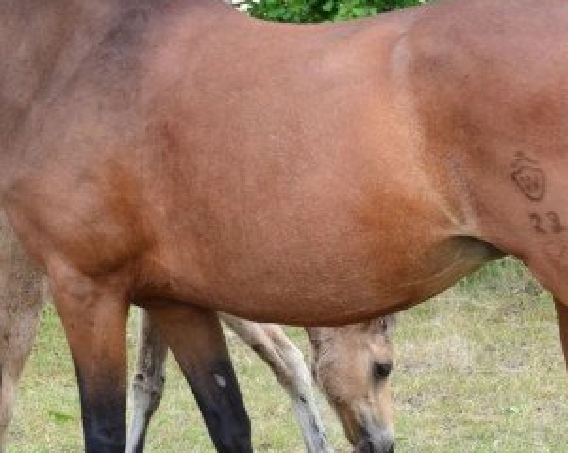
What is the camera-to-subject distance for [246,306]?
4.64 metres

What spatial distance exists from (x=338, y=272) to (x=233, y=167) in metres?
0.41

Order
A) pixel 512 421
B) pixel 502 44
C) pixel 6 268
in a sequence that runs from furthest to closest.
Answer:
pixel 512 421 → pixel 6 268 → pixel 502 44

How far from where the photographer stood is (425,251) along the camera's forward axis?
4.33 meters

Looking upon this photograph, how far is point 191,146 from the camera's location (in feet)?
15.0

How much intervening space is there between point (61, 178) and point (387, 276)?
1.00m

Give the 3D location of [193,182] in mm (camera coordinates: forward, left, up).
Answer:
(4574, 249, 122)

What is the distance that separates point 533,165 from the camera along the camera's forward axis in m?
4.13

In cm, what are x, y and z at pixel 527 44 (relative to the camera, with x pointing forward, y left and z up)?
(421, -61, 46)

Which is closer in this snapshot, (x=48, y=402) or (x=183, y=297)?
(x=183, y=297)

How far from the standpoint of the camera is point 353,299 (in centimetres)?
448

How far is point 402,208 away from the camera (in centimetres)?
428

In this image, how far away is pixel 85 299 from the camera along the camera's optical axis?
15.7 ft

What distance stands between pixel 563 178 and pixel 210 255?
3.42ft

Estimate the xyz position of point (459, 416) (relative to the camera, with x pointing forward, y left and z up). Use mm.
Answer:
(7394, -775, -838)

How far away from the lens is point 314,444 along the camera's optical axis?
19.5ft

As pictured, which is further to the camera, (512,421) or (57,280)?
(512,421)

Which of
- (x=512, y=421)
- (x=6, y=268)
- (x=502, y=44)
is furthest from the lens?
(x=512, y=421)

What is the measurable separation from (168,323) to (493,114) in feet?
4.37

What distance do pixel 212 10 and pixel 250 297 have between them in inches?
34.4

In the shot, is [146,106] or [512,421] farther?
[512,421]

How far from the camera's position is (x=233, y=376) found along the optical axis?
5.03 m

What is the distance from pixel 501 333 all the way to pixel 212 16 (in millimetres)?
4409
